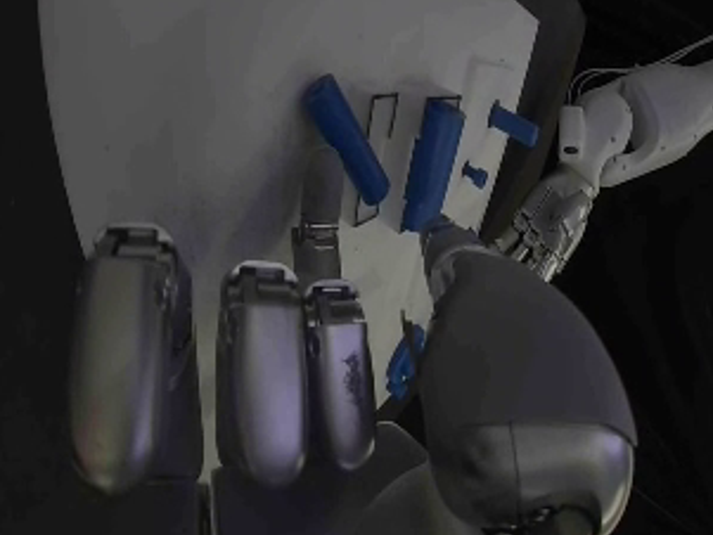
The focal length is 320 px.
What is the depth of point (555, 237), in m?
0.376
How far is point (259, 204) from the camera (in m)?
0.129
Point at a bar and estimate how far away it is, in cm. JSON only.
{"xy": [344, 138], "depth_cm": 13.0}
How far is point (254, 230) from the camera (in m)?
0.132
